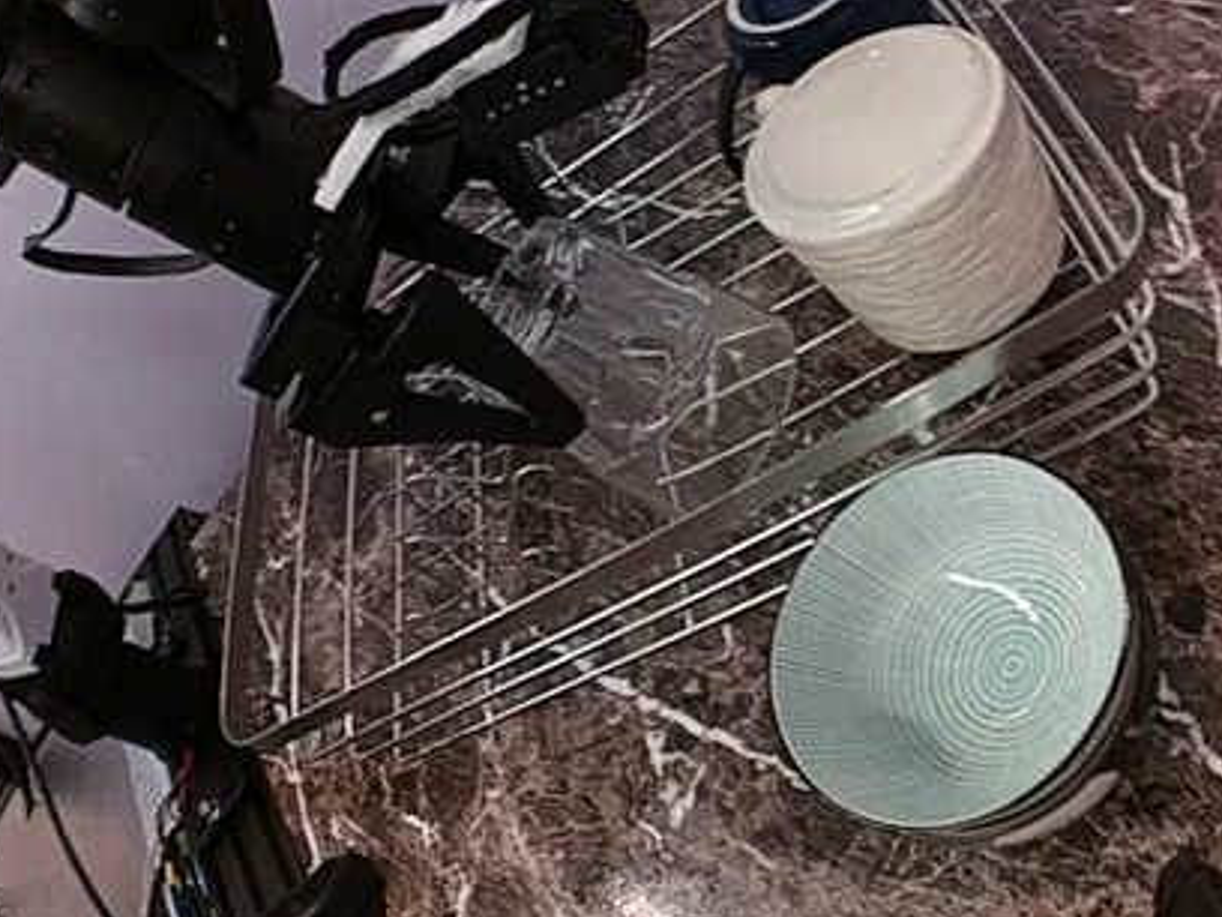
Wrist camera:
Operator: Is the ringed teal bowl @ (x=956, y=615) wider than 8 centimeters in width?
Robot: Yes.
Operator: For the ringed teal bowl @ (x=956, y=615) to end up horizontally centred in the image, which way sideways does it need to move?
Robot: left
